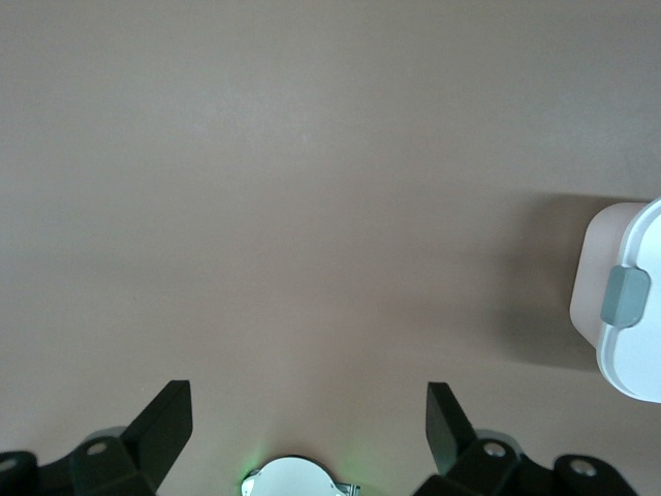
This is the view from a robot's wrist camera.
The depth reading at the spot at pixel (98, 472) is nine centimetres.
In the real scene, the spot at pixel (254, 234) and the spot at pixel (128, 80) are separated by twenty-nine centimetres, point to point.
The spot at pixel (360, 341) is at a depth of sixty-three centimetres.
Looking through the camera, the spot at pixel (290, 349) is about sixty-four centimetres away.
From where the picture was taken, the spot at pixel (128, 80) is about fifty-nine centimetres away.
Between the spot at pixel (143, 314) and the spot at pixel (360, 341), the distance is thirty-six centimetres.
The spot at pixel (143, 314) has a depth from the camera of sixty-six centimetres.
